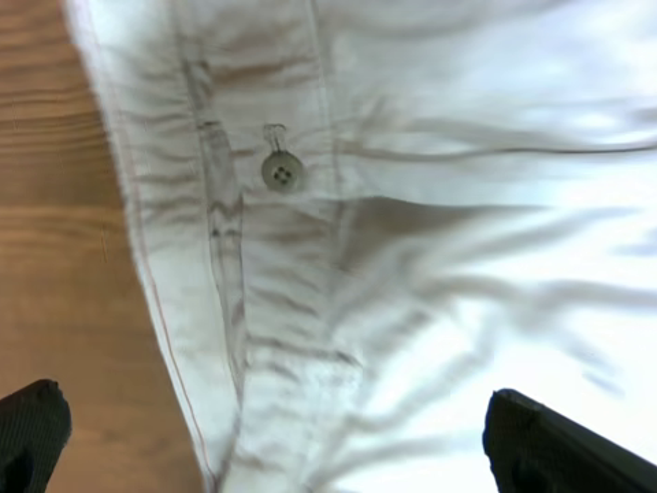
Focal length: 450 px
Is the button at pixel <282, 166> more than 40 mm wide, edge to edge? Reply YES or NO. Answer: NO
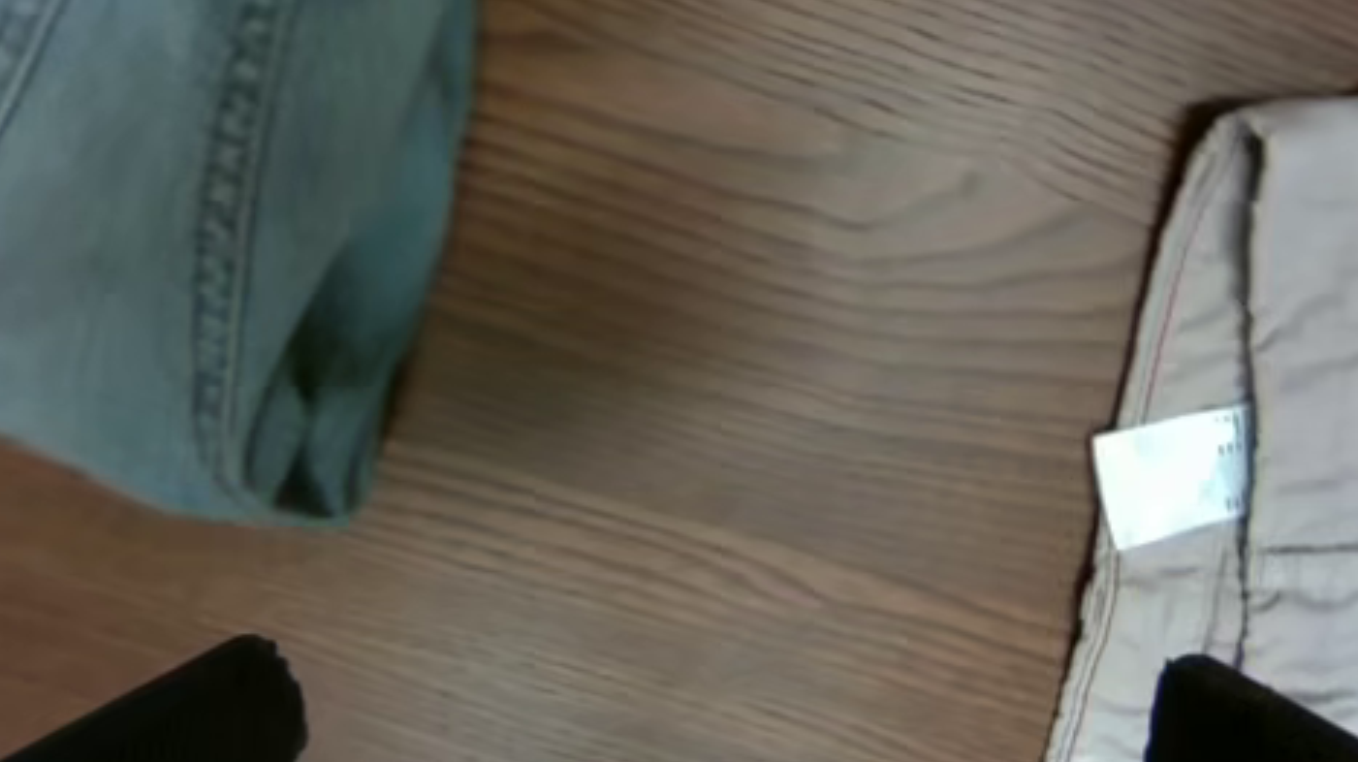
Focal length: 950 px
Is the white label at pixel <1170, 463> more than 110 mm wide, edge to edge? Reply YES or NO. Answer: NO
